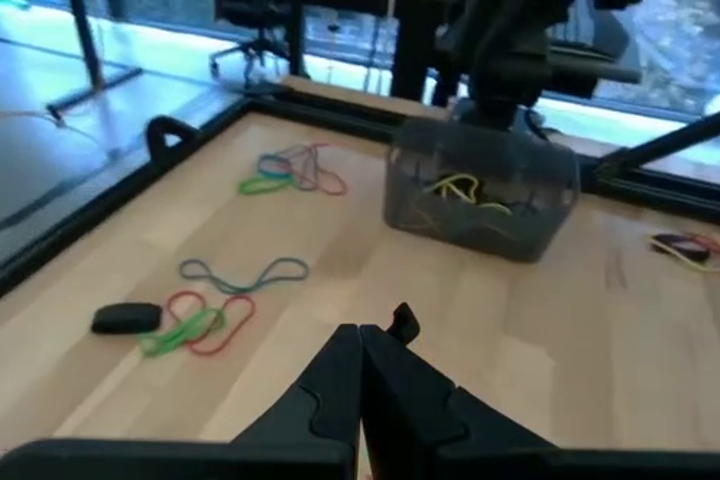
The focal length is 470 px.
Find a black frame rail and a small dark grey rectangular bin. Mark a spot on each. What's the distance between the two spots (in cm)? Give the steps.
Black frame rail: at (616, 180), depth ≈ 60.0 cm
Small dark grey rectangular bin: at (522, 166), depth ≈ 56.1 cm
Gap in the image plane ≈ 14.2 cm
Depth gap = 60.0 − 56.1 = 3.9 cm
Total distance = √(gap in the image plane² + depth gap²) = √(14.2² + 3.9²) = 14.7 cm
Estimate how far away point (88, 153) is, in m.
2.395
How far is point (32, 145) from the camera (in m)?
2.434
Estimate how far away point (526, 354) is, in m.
0.406
